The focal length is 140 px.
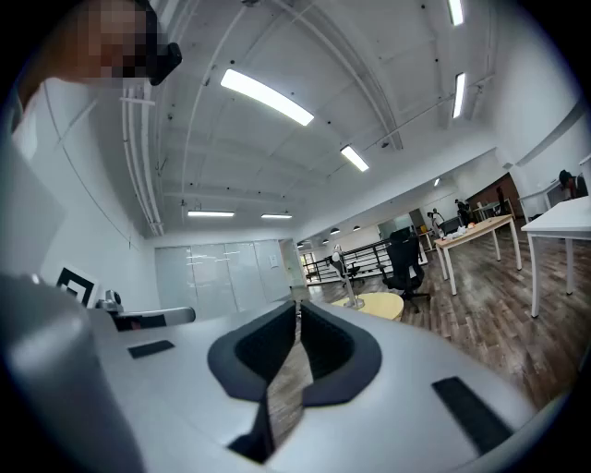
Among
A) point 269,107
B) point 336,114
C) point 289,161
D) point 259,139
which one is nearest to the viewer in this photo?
point 269,107

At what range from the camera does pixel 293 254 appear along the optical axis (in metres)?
6.355

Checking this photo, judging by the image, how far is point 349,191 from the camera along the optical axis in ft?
15.077

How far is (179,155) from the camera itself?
227.1cm

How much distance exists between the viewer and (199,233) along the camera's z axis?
13.142 ft

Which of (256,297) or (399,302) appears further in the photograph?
(256,297)

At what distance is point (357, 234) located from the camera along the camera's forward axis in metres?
6.403

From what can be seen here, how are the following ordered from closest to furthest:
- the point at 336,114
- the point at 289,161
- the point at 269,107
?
the point at 269,107, the point at 336,114, the point at 289,161

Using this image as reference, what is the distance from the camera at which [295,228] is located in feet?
21.647

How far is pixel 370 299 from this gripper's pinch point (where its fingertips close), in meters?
1.052

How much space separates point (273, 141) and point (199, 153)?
1.710 metres

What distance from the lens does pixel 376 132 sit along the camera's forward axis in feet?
9.214

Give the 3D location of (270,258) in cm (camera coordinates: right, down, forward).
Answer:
(-106.7, 101.4, 543.6)

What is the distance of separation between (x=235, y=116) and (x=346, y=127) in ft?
7.842

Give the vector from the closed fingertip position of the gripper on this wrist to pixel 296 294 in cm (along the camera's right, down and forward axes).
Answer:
(0.6, 228.8, 493.6)

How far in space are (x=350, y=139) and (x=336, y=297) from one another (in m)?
4.038

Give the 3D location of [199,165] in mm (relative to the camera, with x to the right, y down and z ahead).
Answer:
(-2340, -1616, 2778)

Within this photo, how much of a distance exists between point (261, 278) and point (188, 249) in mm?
2657

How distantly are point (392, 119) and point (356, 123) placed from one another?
2.731 feet

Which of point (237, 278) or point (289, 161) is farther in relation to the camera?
point (237, 278)

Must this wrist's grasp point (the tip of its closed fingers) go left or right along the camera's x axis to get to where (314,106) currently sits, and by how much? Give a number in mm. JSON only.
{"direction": "right", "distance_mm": 335}

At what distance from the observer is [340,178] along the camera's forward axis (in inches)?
188.04

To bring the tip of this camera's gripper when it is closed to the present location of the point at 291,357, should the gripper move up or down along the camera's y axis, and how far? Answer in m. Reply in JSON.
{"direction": "down", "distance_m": 1.626}

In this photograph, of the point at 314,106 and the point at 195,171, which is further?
the point at 195,171

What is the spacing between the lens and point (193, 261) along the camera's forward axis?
362.7cm

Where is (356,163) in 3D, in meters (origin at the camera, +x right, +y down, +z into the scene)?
(1.323, -1.539, 2.753)

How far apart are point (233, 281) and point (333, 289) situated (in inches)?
129.81
